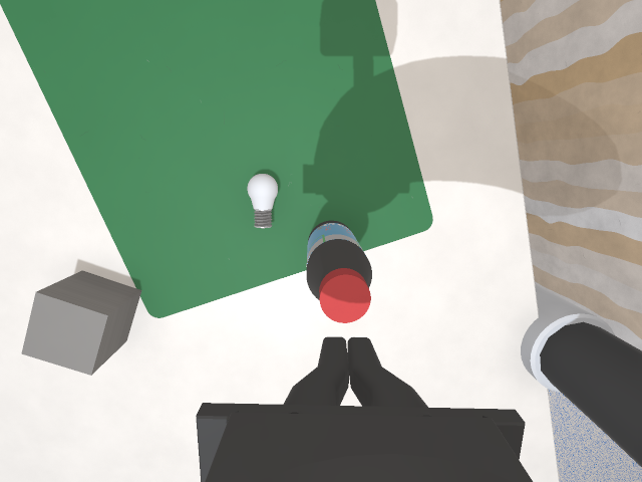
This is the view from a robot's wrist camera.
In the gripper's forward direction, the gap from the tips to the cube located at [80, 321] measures 5 in.
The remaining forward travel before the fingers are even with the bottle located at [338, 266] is 3 in.
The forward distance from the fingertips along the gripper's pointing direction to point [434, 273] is 8 in.
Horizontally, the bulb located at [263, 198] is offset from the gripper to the left.
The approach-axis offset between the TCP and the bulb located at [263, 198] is 7 in.
